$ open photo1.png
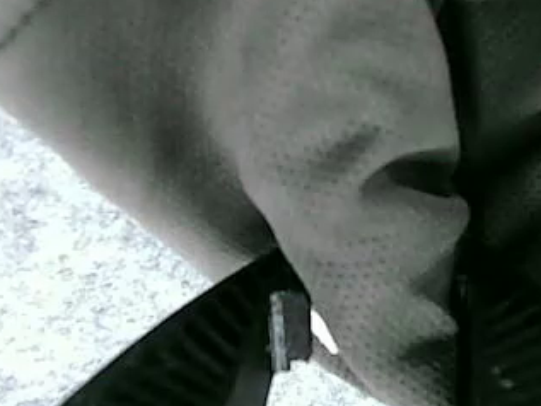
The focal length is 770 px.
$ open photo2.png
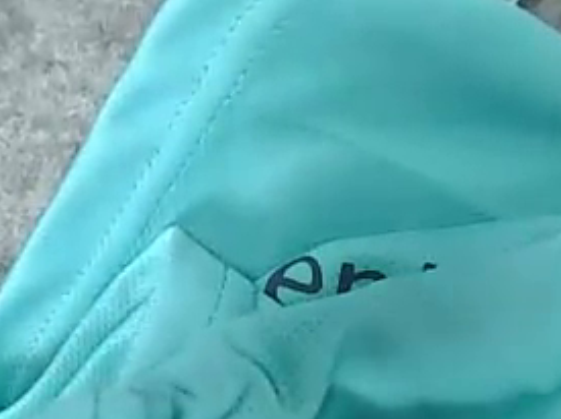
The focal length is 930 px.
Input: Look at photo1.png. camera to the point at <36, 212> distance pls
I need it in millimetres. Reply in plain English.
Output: The image puts the point at <36, 212> at a depth of 143 millimeters.
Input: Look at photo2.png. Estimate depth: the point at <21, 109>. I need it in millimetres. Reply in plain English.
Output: The point at <21, 109> has a depth from the camera of 166 millimeters.
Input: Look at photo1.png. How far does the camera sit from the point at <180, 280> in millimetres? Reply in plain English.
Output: In camera coordinates, the point at <180, 280> has a depth of 158 millimeters.
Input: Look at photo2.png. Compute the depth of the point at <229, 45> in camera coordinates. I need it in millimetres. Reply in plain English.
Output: The distance from the camera to the point at <229, 45> is 160 millimeters.
